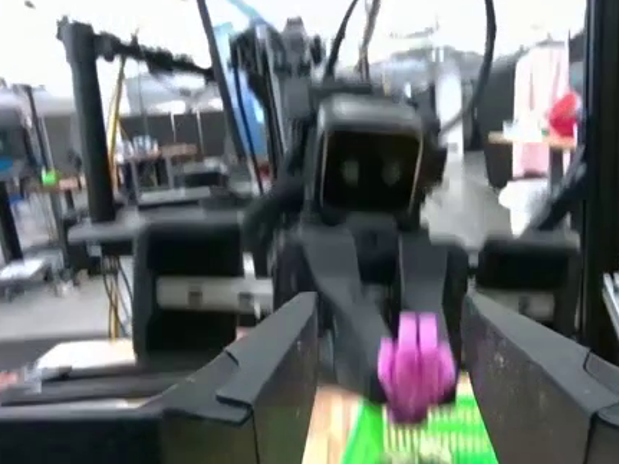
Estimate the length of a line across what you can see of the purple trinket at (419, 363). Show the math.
Actual size ≈ 2.1 cm
Edges: (377, 377), (451, 354)
Size in the image = sqrt((451 - 377)^2 + (377 - 354)^2) = 77 px
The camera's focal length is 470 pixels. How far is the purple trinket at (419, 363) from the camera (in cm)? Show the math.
Depth = focal length * actual size / size in the image = 470 * 2.1 / 77 = 12.8 cm
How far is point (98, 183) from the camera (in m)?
0.927
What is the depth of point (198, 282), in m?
0.192
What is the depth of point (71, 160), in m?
4.530
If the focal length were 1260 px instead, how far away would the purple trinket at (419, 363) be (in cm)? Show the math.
Depth = focal length * actual size / size in the image = 1260 * 2.1 / 77 = 34.4 cm
